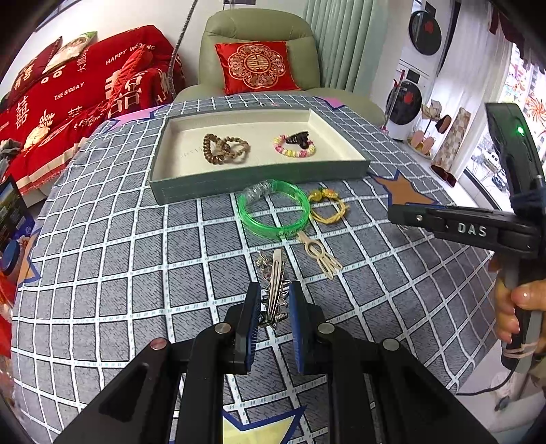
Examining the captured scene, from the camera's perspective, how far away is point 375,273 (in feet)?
0.635

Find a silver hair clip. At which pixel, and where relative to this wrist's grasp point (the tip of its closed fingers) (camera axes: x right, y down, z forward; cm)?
(275,283), offset (0.0, -0.3, 0.1)

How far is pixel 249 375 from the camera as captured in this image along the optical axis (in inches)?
5.03

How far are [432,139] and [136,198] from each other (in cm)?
256.2

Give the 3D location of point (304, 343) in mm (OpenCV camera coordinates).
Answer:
(11, 40, 69)

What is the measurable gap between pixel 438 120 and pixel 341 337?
8.361 ft

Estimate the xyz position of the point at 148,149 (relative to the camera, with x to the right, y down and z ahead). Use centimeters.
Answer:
(-21.8, -14.5, 29.5)

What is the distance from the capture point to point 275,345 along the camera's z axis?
145 millimetres

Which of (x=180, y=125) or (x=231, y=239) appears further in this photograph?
(x=180, y=125)

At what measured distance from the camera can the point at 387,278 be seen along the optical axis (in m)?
0.191

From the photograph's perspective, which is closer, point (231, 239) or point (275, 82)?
point (231, 239)

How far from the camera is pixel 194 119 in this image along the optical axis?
0.329 metres

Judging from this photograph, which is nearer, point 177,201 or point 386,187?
point 177,201

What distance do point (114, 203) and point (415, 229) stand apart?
1.320 feet

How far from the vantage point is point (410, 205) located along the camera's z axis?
15.9 centimetres

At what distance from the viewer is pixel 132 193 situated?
22.8 cm

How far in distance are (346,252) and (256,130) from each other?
27.2cm

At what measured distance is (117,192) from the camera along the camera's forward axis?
0.737ft
